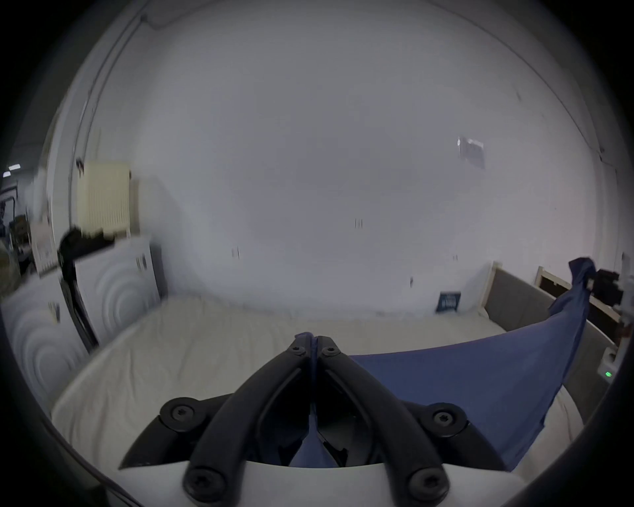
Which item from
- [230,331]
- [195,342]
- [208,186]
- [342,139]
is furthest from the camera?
[208,186]

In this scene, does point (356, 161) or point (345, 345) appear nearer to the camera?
point (345, 345)

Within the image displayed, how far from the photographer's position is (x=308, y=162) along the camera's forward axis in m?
0.84

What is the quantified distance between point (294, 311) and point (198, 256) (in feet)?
2.23

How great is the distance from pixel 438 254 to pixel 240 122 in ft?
4.30

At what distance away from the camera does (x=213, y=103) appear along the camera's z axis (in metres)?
0.75

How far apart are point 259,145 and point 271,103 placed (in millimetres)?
249

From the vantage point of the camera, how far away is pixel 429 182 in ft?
2.72

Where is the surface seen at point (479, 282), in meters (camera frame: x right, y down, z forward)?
(1.081, 0.184, 0.943)

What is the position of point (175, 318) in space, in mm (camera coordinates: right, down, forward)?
(-700, 314, 721)

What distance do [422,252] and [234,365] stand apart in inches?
40.56

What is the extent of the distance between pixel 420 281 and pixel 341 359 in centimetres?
106.2

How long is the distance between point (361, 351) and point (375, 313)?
13.67 inches

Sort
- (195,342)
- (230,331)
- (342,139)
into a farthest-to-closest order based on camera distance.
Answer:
(342,139), (230,331), (195,342)

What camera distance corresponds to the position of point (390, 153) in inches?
31.78

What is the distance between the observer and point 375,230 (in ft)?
3.00

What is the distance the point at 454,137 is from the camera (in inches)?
29.22

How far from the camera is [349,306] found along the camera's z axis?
3.337 ft

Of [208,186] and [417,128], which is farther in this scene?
[208,186]

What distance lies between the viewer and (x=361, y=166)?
83.6 cm

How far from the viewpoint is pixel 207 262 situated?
1015 millimetres

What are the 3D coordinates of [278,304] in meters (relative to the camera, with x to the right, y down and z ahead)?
(-0.220, 0.287, 1.039)

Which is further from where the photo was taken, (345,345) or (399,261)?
(399,261)
